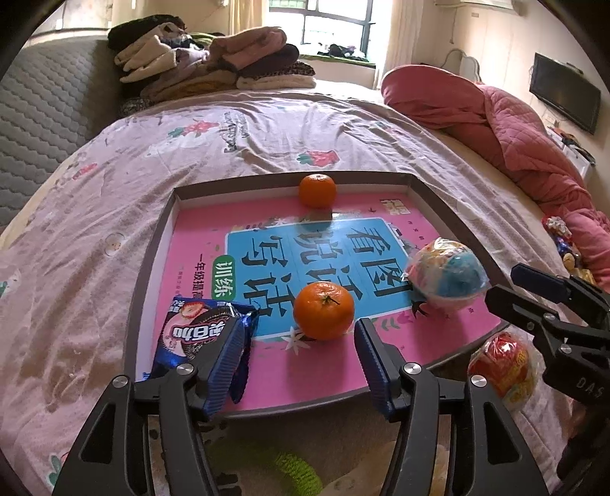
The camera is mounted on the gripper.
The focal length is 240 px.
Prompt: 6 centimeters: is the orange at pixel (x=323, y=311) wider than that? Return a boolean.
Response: false

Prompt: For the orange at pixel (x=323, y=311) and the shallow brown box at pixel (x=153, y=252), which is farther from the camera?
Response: shallow brown box

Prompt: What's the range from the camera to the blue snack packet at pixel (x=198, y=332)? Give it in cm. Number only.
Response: 12.3

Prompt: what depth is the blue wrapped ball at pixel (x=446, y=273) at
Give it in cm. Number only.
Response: 13.8

